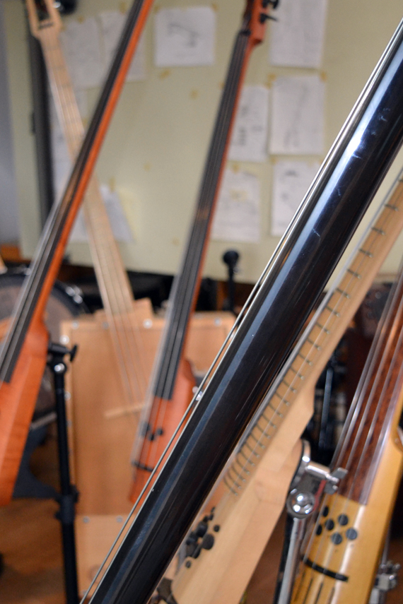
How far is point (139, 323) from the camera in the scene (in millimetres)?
1745

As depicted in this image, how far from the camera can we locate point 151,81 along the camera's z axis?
2583 millimetres

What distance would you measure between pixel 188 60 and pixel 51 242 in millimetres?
1306

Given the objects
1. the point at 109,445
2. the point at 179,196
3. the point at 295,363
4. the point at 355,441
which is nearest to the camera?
the point at 295,363

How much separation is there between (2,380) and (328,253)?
49.7 inches

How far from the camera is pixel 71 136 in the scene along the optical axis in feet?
6.02

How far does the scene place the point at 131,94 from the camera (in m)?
2.63

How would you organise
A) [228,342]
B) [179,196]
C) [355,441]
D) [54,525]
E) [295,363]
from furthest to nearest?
[179,196], [54,525], [355,441], [295,363], [228,342]

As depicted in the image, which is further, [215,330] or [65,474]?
[215,330]

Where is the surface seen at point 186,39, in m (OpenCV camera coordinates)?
(-0.06, -0.98, 2.48)

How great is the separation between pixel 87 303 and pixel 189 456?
243cm

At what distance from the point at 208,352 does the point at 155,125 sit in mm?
1209

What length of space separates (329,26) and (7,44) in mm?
1505

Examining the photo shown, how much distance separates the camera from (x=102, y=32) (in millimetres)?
2655

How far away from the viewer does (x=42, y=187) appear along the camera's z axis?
9.51ft

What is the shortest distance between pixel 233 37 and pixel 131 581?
2.27 m

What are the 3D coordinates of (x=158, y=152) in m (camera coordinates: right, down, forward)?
(-0.17, -0.60, 2.62)

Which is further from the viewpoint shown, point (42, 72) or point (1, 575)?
point (42, 72)

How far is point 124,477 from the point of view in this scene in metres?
1.74

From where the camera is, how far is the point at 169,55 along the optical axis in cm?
252

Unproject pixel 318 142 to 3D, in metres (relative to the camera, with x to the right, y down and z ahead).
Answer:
(0.41, -0.55, 2.27)

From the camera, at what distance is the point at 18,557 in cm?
199

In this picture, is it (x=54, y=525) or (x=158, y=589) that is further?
(x=54, y=525)
